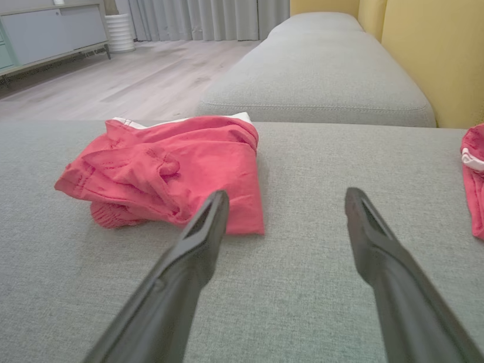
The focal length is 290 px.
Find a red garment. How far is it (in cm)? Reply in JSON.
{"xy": [148, 171], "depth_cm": 21.9}
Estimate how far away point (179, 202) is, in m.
0.21
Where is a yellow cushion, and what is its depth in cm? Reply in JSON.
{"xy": [369, 17], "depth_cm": 170.4}
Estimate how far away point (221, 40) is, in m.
3.72
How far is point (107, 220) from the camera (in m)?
0.23
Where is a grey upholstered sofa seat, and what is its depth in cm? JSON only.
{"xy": [320, 74], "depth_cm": 72.0}
